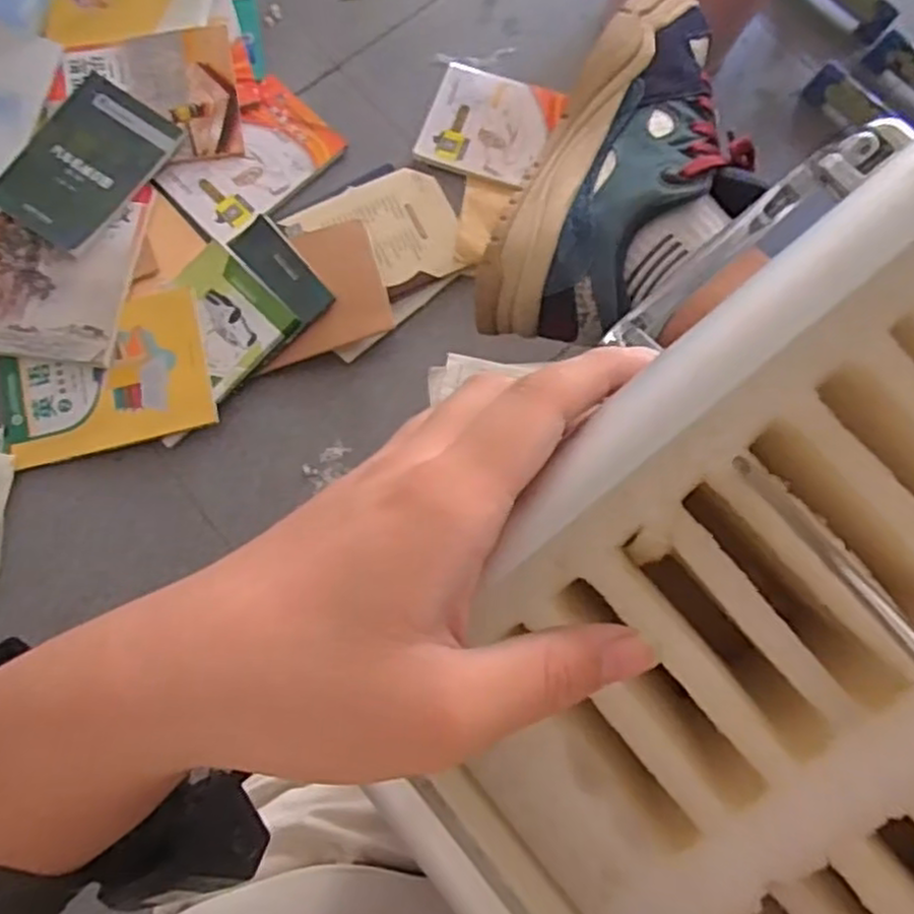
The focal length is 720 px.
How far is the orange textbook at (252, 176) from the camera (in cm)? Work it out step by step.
Edges: (190, 221), (311, 108)
Physical span ≈ 24.6 cm
Span in the image = √((311 − 190)² + (221 − 108)²) = 166 px
Distance from the camera = focal length × physical span / span in the image = 720 × 24.6 / 166 = 106.7 cm
